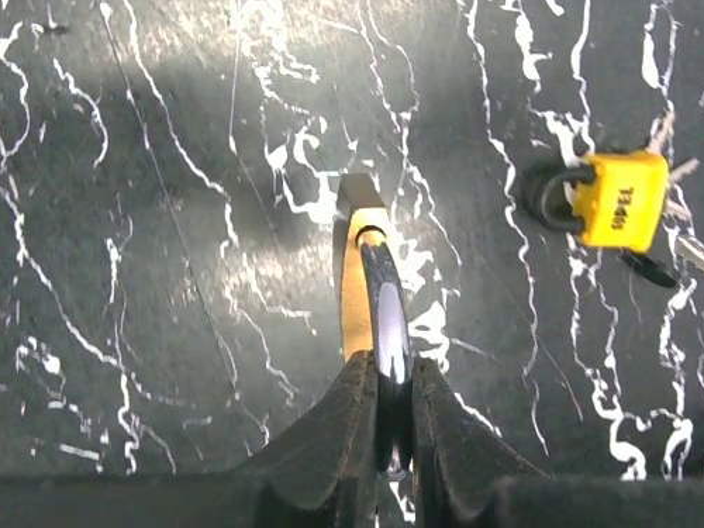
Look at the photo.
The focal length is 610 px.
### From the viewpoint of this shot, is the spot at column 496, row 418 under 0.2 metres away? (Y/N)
N

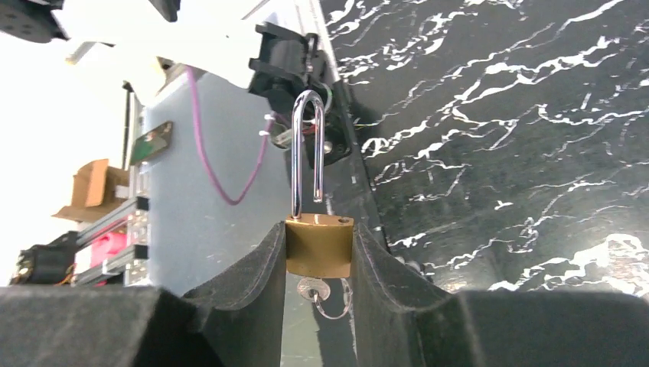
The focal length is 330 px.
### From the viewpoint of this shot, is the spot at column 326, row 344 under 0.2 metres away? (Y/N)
N

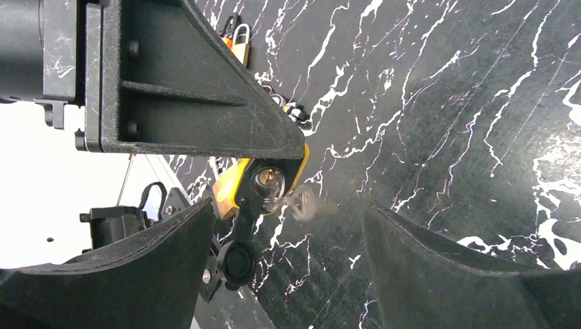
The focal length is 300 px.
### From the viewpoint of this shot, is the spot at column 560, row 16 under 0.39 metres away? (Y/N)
Y

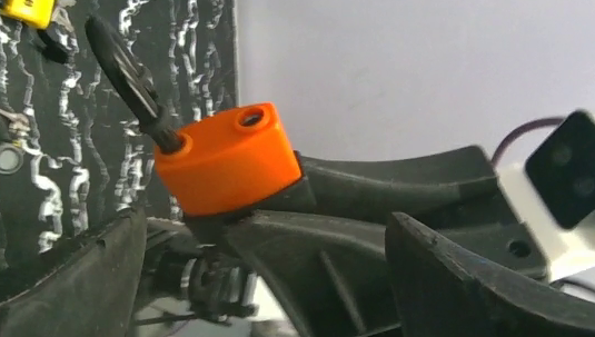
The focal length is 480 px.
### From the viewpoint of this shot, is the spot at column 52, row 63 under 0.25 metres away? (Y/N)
N

